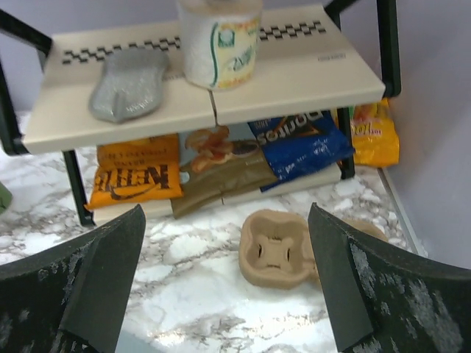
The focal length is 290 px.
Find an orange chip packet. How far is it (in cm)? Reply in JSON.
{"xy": [137, 170], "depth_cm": 51.6}
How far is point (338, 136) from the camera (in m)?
0.514
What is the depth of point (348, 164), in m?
0.551
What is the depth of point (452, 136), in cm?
45.2
